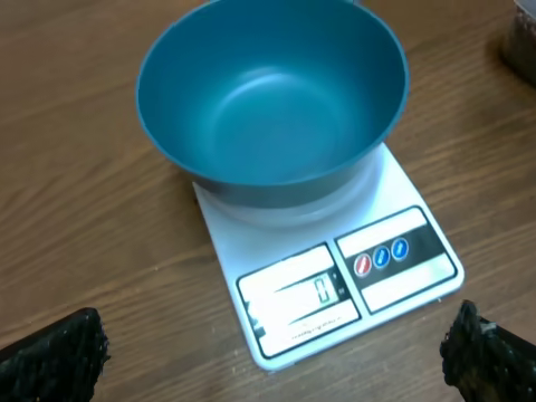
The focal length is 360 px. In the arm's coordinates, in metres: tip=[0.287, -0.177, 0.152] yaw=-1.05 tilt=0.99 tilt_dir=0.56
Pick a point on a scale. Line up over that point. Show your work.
Scale: at (340, 261)
Where the gripper would land: (295, 379)
Error right in the picture ≈ 0.031 m
Error up in the picture ≈ 0.071 m
Picture right, in the arm's axes = (cos(yaw), sin(yaw)) = (cos(-1.05), sin(-1.05)) = (0.498, -0.867)
Picture up, in the arm's axes = (-sin(yaw), cos(yaw)) = (0.867, 0.498)
Move = error right * picture right + error up * picture up = 0.031 * (0.498, -0.867) + 0.071 * (0.867, 0.498) = (0.077, 0.008) m
Goal = tip + move = (0.287, -0.177) + (0.077, 0.008) = (0.364, -0.169) m
Distance to move = sqrt(0.077^2 + 0.008^2) = 0.077 m
Lined up to begin with (within 0.02 m)? 0.077 >= 0.02, so no
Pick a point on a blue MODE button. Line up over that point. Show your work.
Blue MODE button: at (399, 249)
Where the gripper would land: (295, 379)
Error right in the picture ≈ 0.073 m
Error up in the picture ≈ 0.079 m
Picture right, in the arm's axes = (cos(yaw), sin(yaw)) = (cos(-1.05), sin(-1.05)) = (0.498, -0.867)
Picture up, in the arm's axes = (-sin(yaw), cos(yaw)) = (0.867, 0.498)
Move = error right * picture right + error up * picture up = 0.073 * (0.498, -0.867) + 0.079 * (0.867, 0.498) = (0.105, -0.024) m
Goal = tip + move = (0.287, -0.177) + (0.105, -0.024) = (0.392, -0.201) m
Distance to move = sqrt(0.105^2 + (-0.024)^2) = 0.108 m
Lined up to begin with (within 0.02 m)? 0.108 >= 0.02, so no
